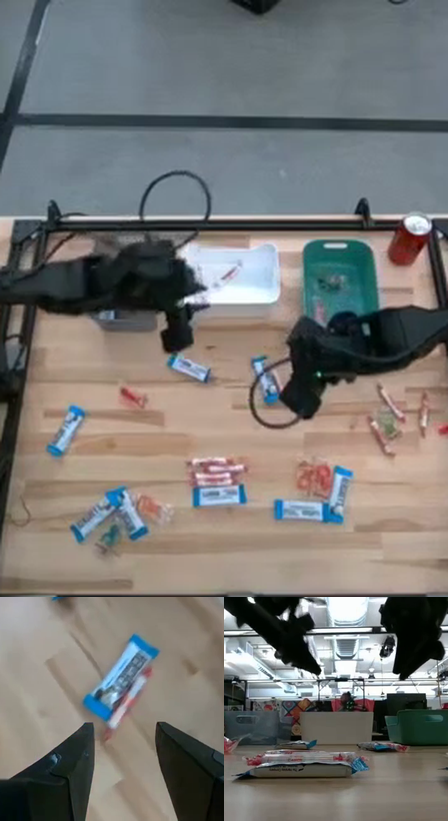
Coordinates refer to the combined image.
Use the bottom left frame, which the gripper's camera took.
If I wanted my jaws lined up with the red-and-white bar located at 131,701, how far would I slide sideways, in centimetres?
1.2 cm right or so.
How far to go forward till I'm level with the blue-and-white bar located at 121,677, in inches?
5.1 in ahead.
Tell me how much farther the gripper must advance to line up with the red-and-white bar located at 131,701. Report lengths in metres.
Around 0.120 m to go.
